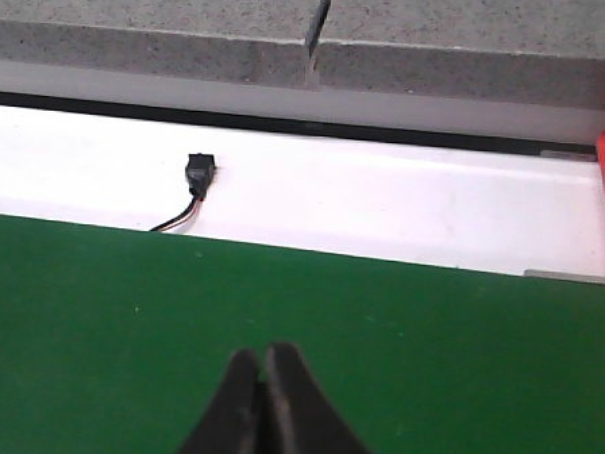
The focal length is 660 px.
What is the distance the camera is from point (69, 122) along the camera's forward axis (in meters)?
0.57

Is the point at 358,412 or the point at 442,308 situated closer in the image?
the point at 358,412

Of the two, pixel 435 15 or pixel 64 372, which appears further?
pixel 435 15

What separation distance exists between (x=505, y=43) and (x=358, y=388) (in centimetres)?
26.4

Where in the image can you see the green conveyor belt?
(235, 342)

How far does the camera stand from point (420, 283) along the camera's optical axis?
359mm

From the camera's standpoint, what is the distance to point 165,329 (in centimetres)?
34.6

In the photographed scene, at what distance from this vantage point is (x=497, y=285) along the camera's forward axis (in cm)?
35.7

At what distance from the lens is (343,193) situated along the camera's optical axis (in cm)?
50.0

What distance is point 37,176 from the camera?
1.732 feet

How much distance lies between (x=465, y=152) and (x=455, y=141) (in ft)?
0.04

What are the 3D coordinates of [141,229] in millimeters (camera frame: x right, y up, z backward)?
(-119, -2, -485)

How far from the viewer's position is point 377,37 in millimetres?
468

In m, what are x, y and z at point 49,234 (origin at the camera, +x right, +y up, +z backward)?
(-0.152, -0.004, -0.390)

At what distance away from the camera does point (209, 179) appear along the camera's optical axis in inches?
19.99

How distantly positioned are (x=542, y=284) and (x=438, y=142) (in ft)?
0.66

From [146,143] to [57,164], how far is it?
75 millimetres

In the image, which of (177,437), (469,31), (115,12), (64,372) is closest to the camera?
(177,437)
